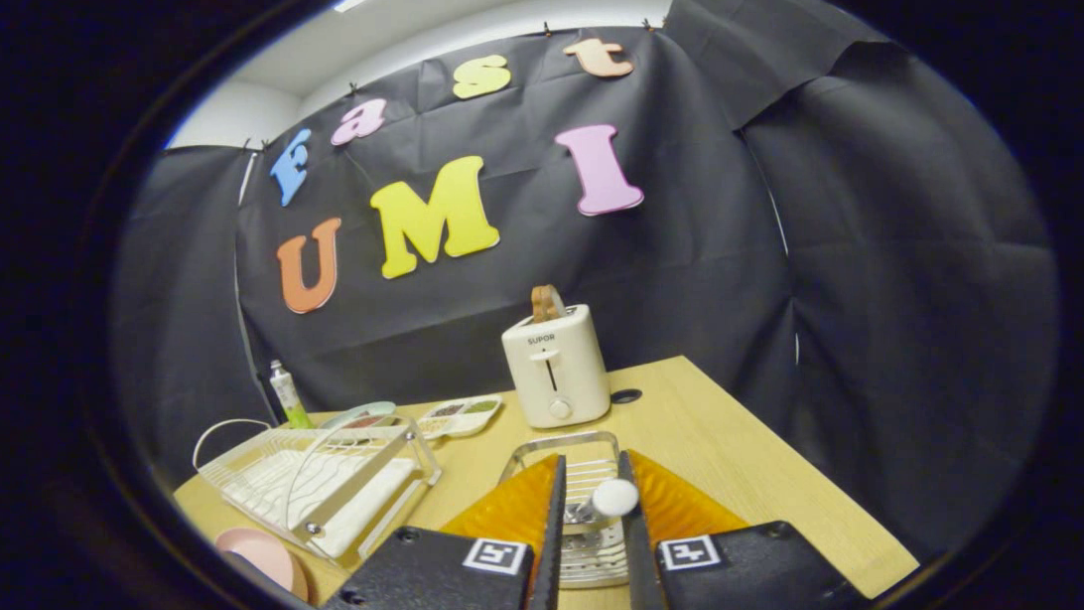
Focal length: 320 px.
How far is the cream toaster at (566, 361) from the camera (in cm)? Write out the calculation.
Real size ≈ 12.3 cm
Edges: (512, 377), (600, 352)
Apparent size = sqrt((600 - 512)^2 + (377 - 352)^2) = 91 px
Depth = focal length * real size / apparent size = 320 * 12.3 / 91 = 43.3 cm
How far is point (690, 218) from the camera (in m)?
0.742
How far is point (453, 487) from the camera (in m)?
0.302
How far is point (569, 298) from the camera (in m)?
0.765
